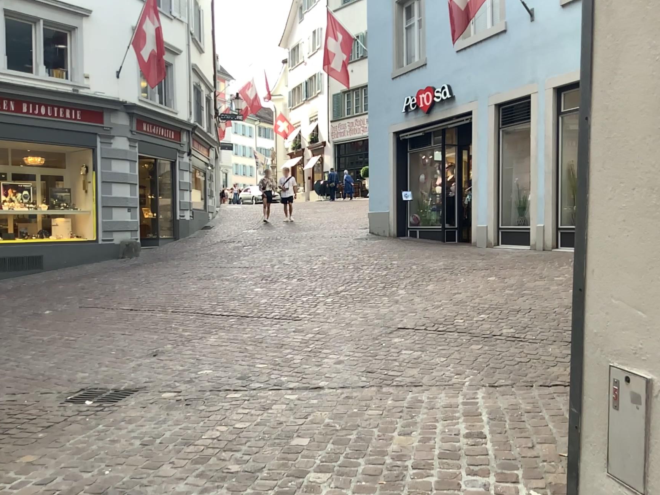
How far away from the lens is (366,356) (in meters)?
4.95

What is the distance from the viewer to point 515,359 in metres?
4.49

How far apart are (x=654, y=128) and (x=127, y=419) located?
11.0 ft

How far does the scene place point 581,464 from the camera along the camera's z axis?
171 cm

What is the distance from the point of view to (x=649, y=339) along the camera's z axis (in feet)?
4.82

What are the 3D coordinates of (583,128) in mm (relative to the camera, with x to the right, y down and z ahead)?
(705, -331, 1676)

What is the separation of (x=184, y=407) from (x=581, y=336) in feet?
9.54

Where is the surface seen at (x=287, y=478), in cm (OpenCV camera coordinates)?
(-19, 103, 271)

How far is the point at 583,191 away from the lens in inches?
66.9

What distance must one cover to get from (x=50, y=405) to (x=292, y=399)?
1.70 metres

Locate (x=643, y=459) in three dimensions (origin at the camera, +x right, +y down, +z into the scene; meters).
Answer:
(0.77, 0.52, 1.48)

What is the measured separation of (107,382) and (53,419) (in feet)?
3.12

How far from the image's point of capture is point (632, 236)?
1529 millimetres

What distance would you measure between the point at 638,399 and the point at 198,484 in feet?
6.29

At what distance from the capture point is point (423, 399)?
147 inches

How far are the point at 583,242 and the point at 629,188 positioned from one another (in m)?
0.22

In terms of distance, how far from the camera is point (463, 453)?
2883 mm

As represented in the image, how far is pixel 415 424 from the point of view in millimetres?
3305
